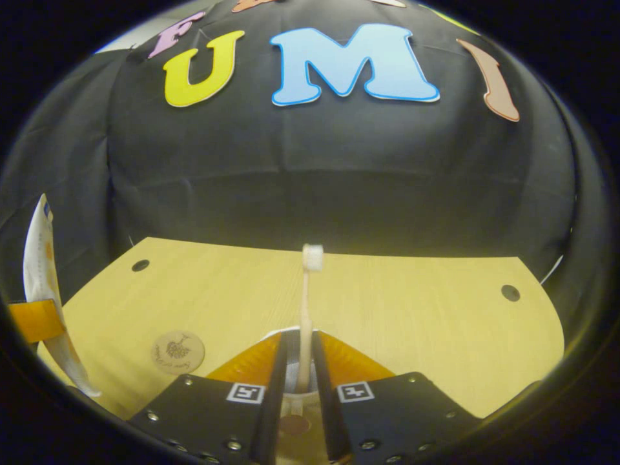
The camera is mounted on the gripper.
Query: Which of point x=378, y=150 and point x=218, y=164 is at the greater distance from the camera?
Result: Point x=218, y=164
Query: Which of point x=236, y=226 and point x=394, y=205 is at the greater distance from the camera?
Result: Point x=236, y=226
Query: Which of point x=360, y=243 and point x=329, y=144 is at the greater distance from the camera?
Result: Point x=360, y=243
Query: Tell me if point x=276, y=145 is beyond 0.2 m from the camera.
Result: Yes
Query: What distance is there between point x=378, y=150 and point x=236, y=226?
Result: 0.401 m
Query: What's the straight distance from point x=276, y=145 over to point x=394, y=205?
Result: 0.288 m
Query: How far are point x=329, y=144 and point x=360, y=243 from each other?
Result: 0.252 m
